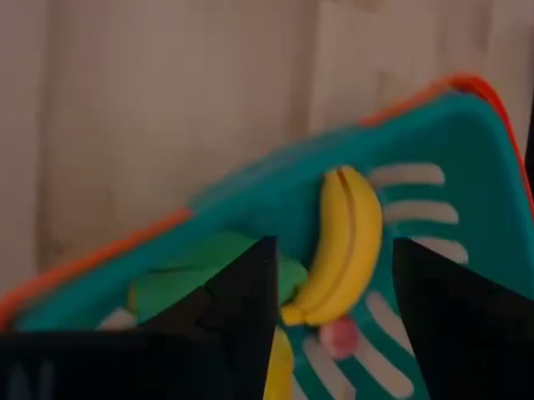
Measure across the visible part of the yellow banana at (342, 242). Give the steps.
True size: about 9.1 cm
Opposite edges: (315, 326), (364, 178)
Apparent size = sqrt((364 - 315)^2 + (326 - 178)^2) = 156 px
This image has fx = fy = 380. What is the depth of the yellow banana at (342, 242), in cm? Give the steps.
Depth = focal length * true size / apparent size = 380 * 9.1 / 156 = 22.2 cm
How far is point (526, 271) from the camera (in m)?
0.198
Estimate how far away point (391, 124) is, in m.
0.154
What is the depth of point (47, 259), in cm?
19.0
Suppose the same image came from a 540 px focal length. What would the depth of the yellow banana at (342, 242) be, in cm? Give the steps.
Depth = focal length * true size / apparent size = 540 * 9.1 / 156 = 31.5 cm
